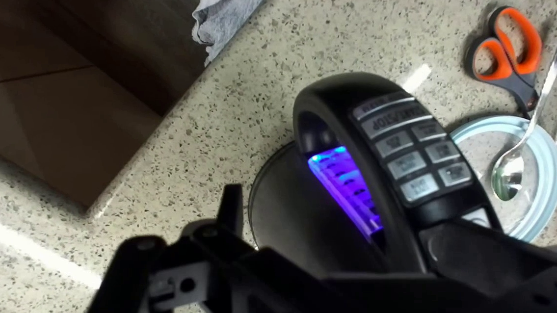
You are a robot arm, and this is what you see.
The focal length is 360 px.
Input: Estimate the camera's range to the surface at [2, 66]. Use cm. No need to be exact. Number only.
Output: 54
Input: I'd like the distance from the camera to the surface at [268, 76]. Use cm. No need to be exact. Number only.
Output: 33
Input: What distance separates the surface at [2, 66] from the surface at [532, 271]? Use cm. No need to be exact. Number only.
Output: 68
Input: What's the z-distance of the surface at [66, 201] from the camera? Use cm. No need to be exact. Number only.
Output: 33
Input: Tell me the distance between the surface at [334, 72] and the surface at [66, 201]. Use cm. No need to be exact. Number only.
Output: 28
Input: What's the range from the camera to the surface at [334, 72]? Use cm. No need to be exact. Number only.
Output: 34
Input: How far is the surface at [296, 72] from where the picture was taken? Use cm. No need to be exact. Number only.
Output: 33
Input: The surface at [327, 185] is how far from the camera? Use cm. No need to be exact. Number only.
Output: 24
